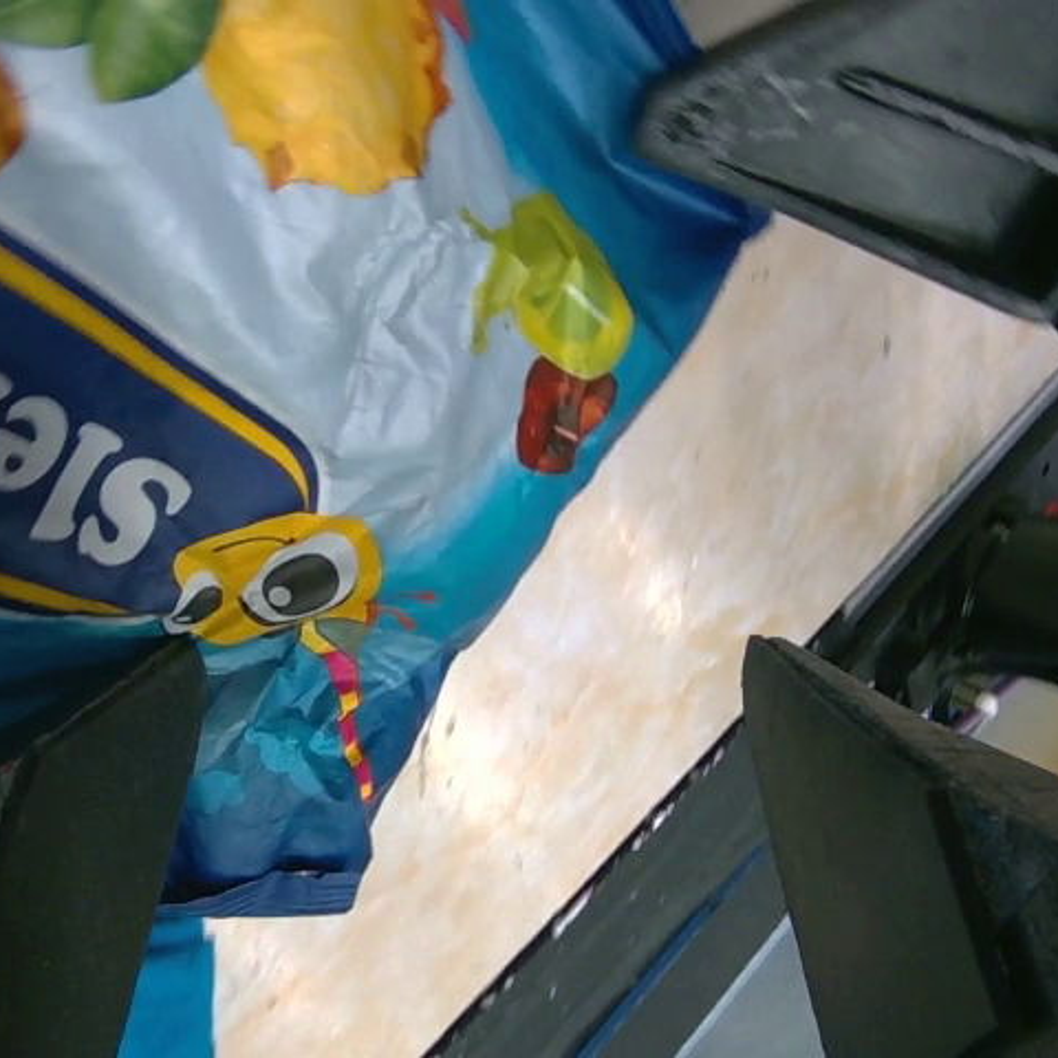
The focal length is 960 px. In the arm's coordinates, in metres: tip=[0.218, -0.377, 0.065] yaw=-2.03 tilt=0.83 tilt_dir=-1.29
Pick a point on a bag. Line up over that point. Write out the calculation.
Bag: at (91, 325)
Where the gripper would land: (413, 621)
Offset right in the picture ≈ -0.049 m
Offset up in the picture ≈ 0.054 m
Picture right, in the arm's axes = (cos(yaw), sin(yaw)) = (cos(-2.03), sin(-2.03)) = (-0.443, -0.896)
Picture up, in the arm's axes = (-sin(yaw), cos(yaw)) = (0.896, -0.443)
Move = offset right * picture right + offset up * picture up = -0.049 * (-0.443, -0.896) + 0.054 * (0.896, -0.443) = (0.070, 0.020) m
New position = tip + move = (0.218, -0.377) + (0.070, 0.020) = (0.288, -0.357) m
Distance to move = sqrt(0.070^2 + 0.020^2) = 0.073 m
Lined up to begin with (within 0.02 m)? 0.073 >= 0.02, so no
